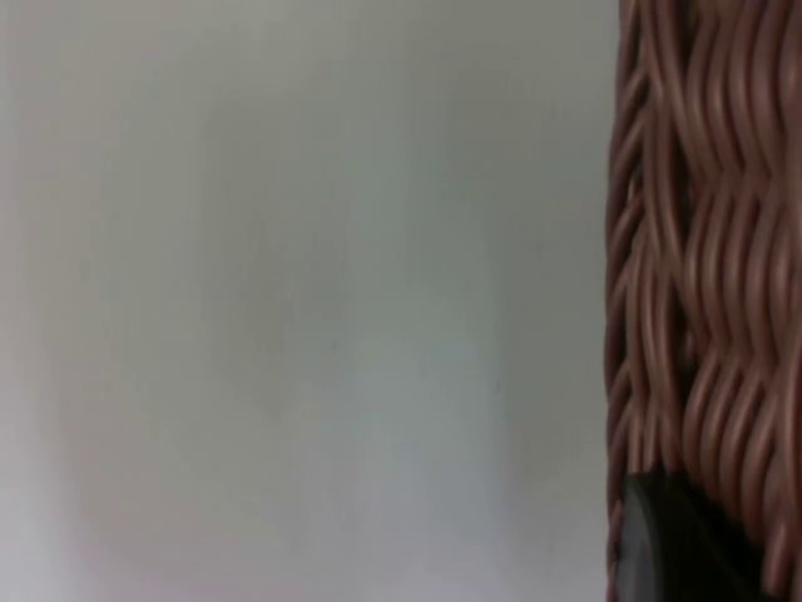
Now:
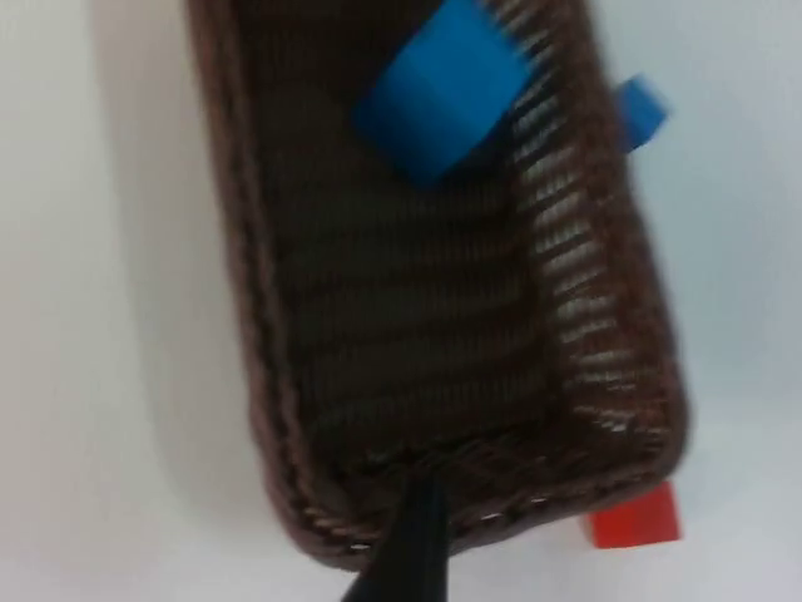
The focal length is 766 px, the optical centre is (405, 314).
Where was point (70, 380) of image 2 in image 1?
[124, 197]
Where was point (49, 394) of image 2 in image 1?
[90, 210]
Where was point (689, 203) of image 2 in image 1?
out of view
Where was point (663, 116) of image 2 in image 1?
out of view
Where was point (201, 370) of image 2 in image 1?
[302, 226]
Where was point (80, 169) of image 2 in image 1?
out of view
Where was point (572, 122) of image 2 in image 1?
out of view
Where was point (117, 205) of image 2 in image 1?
out of view
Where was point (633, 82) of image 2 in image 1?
out of view
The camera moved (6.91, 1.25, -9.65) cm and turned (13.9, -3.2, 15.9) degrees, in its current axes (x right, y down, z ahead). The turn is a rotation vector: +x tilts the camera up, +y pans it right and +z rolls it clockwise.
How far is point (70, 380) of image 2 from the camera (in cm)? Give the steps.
Match in image 1: (124, 197)
Lens distortion: small
Corrected for the turn = (124, 197) rotated by (-13.9, 3.2, -15.9) degrees = (175, 457)
Shift in x = 175 - 70 = 105 px
Pixels from centre = 175 - 405 = -230 px
Depth = (focal length * move right - pixels from centre * move ahead) / shift = (766 * 6.91 - (-230) * (-9.65)) / 105 = (5293.06 - 2219.5) / 105 = 3073.56 / 105 = 29.3 cm
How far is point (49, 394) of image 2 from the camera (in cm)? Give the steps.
Match in image 1: (90, 210)
Lens distortion: small
Corrected for the turn = (90, 210) rotated by (-13.9, 3.2, -15.9) degrees = (145, 478)
Shift in x = 145 - 49 = 96 px
Pixels from centre = 145 - 405 = -260 px
Depth = (focal length * move right - pixels from centre * move ahead) / shift = (766 * 6.91 - (-260) * (-9.65)) / 96 = (5293.06 - 2509) / 96 = 2784.06 / 96 = 29.0 cm
